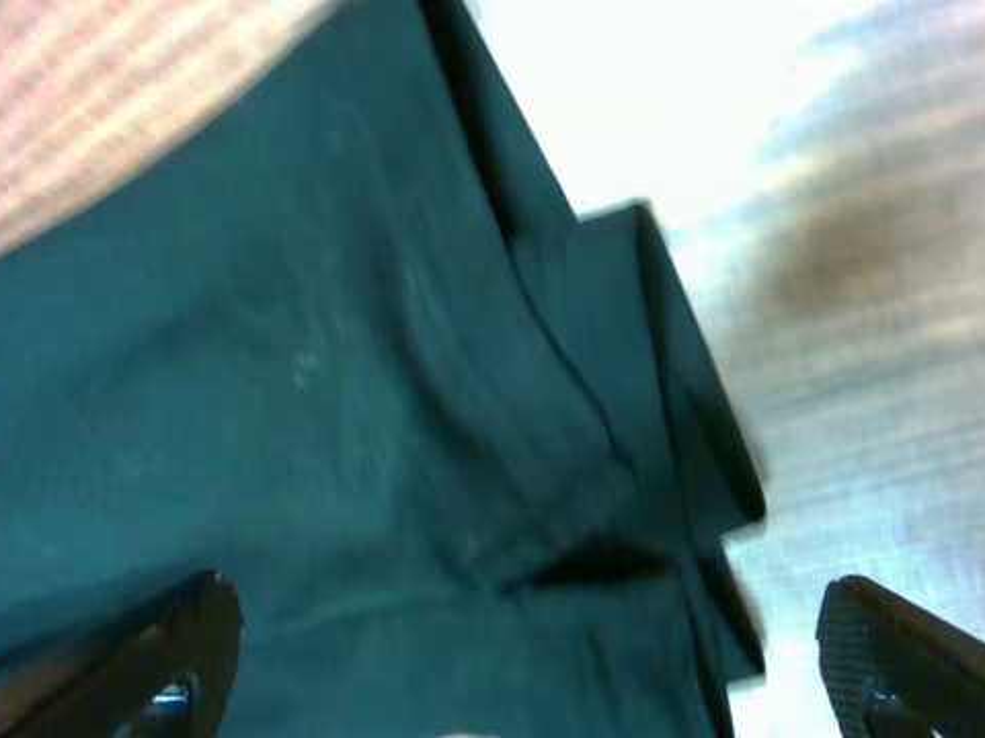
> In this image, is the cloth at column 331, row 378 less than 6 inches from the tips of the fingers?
Yes.
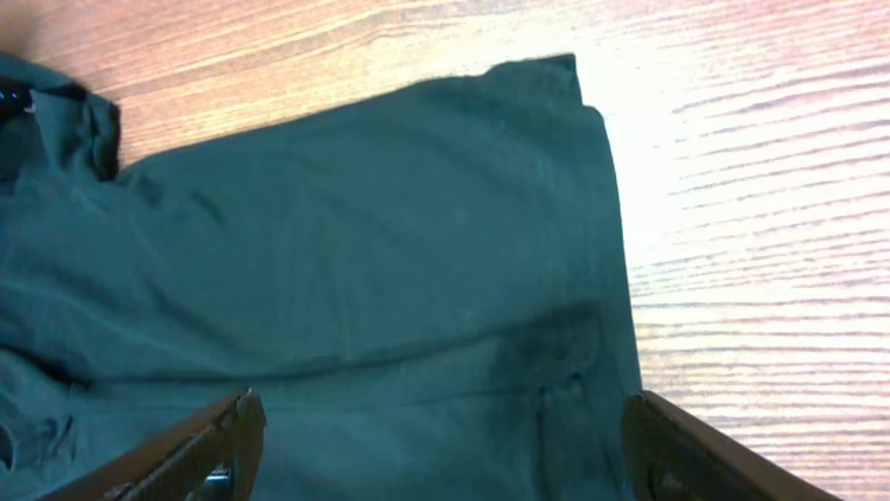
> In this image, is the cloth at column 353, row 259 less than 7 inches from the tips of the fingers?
No.
